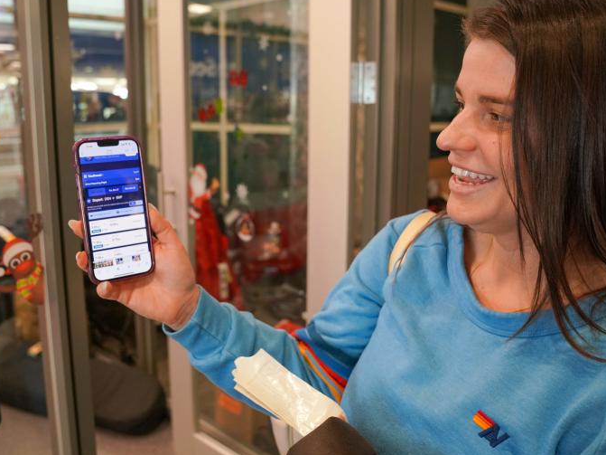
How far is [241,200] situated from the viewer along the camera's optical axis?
252 cm

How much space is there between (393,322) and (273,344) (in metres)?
0.22

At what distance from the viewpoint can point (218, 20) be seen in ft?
8.00

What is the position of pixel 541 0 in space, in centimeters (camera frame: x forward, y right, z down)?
(79, 30, -29)

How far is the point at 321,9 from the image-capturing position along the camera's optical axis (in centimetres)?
198

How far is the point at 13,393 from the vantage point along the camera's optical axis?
5.29 feet

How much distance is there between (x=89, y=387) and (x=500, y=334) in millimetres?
1169

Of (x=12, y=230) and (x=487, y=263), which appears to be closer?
(x=487, y=263)

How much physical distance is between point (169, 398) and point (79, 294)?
4.93 feet

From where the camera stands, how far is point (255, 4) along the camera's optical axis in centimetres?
250

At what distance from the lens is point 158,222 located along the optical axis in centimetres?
96

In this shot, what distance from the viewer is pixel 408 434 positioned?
2.81 feet

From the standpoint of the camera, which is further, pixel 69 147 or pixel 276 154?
pixel 276 154

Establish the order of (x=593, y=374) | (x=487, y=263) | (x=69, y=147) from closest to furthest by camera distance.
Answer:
(x=593, y=374)
(x=487, y=263)
(x=69, y=147)

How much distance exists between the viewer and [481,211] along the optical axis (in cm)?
83

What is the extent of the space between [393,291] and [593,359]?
0.99 ft

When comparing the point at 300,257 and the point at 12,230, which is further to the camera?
the point at 300,257

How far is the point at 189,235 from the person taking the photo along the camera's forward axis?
229 cm

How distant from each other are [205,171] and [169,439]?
4.04ft

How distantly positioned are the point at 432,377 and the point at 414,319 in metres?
0.09

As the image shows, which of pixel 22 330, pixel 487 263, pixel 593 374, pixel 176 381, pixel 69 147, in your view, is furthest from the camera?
pixel 176 381

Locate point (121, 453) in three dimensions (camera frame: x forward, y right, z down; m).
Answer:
(2.54, -0.77, 0.96)

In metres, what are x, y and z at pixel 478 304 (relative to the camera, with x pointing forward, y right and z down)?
(0.85, 0.24, 0.10)
